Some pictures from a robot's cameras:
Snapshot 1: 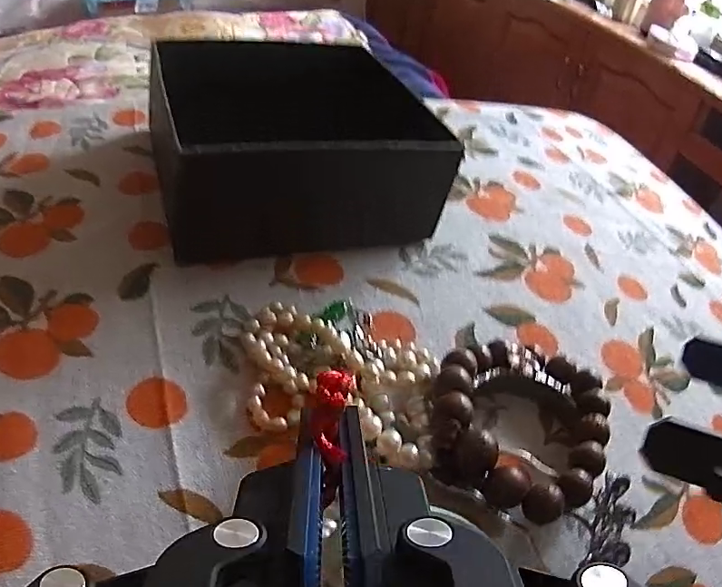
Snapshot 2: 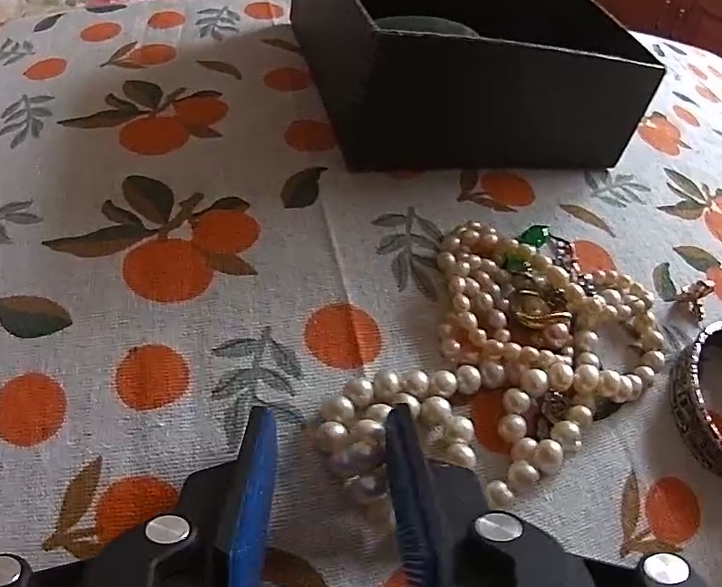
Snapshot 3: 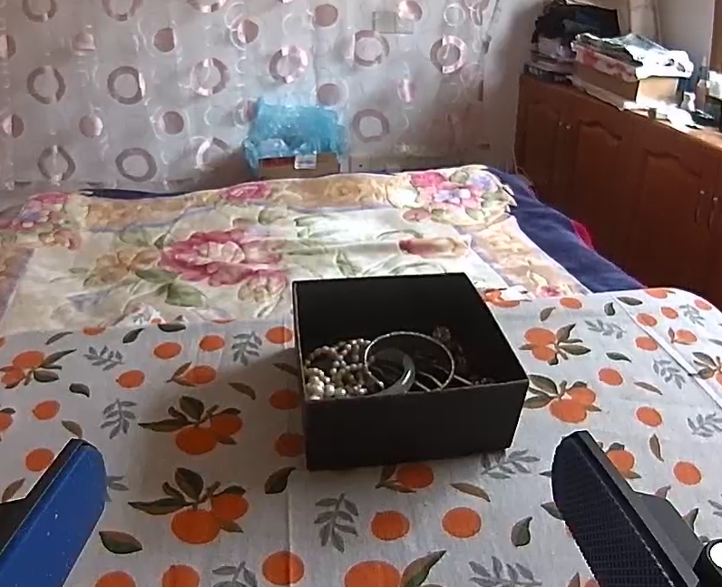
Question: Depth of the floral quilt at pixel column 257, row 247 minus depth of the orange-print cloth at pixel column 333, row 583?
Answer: The floral quilt at pixel column 257, row 247 is 38.2 inches farther back.

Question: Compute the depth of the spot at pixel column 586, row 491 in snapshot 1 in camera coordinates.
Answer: Its depth is about 6.5 inches.

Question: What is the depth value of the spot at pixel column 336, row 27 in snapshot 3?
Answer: Somewhere near 78.3 inches.

